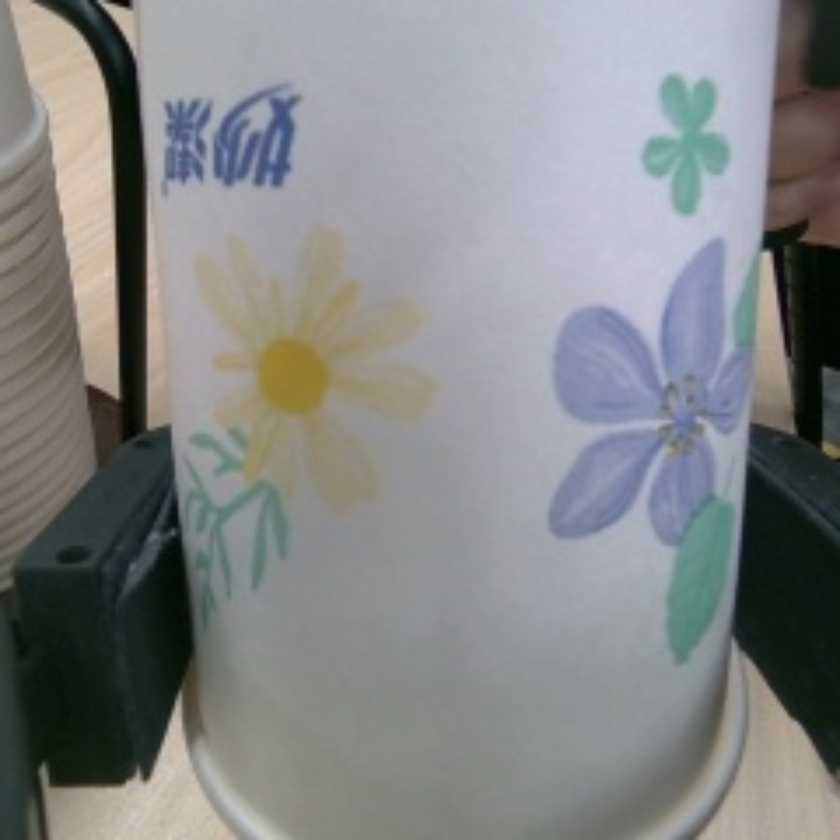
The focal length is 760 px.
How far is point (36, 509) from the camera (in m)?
0.17
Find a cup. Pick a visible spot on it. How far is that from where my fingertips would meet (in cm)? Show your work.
Where the fingertips would meet: at (450, 470), depth ≈ 11.4 cm
Cup: at (456, 421), depth ≈ 4.9 cm
Forward = object depth − fingertip depth = 4.9 − 11.4 = -6.5 cm
Right of the fingertips ≈ -0.5 cm
Down from the fingertips ≈ -0.7 cm
Distance = √(forward² + right² + down²) = √((-6.5)² + (-0.5)² + (-0.7)²) = 6.6 cm
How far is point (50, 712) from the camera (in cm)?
6.0
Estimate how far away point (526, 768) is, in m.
0.06
